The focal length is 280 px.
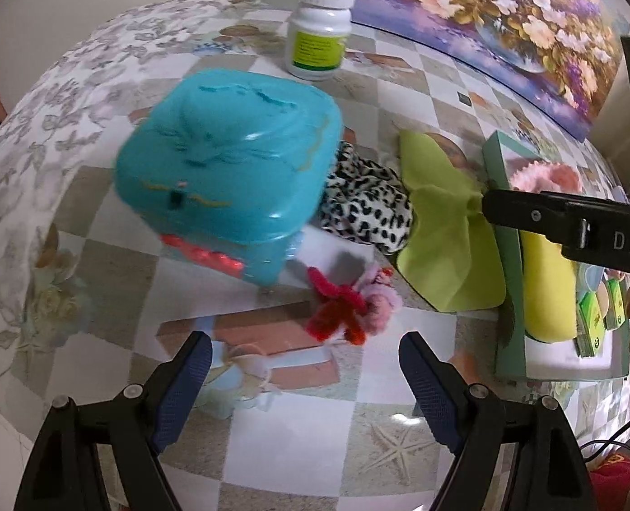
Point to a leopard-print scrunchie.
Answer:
(364, 204)

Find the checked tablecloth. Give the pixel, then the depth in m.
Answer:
(305, 470), 0.120 m

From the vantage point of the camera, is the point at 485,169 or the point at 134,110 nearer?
the point at 134,110

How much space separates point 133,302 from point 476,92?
1.495ft

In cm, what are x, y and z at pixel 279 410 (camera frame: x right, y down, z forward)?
(-1.9, 8.4, 13.3)

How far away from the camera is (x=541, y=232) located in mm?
99

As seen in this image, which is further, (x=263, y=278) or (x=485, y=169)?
(x=485, y=169)

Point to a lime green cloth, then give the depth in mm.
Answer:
(445, 231), 166 mm

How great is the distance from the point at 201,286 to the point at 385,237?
10.6cm

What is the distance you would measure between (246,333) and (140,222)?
0.341 feet

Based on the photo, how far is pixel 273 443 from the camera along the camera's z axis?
0.125 m

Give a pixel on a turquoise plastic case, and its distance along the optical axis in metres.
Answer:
[228,163], 0.082 metres

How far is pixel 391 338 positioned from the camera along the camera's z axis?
158 millimetres

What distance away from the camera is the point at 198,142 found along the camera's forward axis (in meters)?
0.083

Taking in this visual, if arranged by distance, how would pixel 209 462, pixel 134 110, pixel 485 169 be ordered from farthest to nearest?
1. pixel 485 169
2. pixel 134 110
3. pixel 209 462

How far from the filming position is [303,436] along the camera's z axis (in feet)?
0.423

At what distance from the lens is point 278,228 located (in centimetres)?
8.4

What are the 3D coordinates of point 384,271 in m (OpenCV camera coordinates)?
(0.040, 0.009, 0.157)

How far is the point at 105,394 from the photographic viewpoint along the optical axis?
11.5 centimetres

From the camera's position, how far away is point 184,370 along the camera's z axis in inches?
3.22

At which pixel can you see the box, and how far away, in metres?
(513, 282), 0.166 metres

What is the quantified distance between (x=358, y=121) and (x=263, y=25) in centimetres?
23.6
